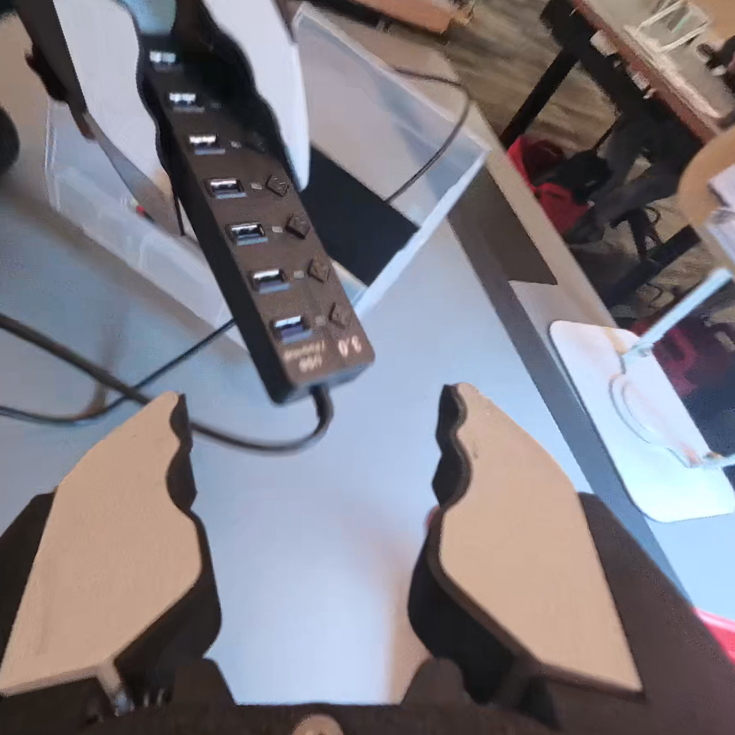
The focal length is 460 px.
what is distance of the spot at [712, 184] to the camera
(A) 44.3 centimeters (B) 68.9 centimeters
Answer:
A
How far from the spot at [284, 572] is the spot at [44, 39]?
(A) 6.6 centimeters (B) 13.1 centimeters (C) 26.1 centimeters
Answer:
C
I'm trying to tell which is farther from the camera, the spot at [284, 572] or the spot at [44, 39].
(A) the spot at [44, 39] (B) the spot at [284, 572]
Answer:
B
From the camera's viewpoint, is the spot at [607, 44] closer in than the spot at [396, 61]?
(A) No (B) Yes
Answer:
A
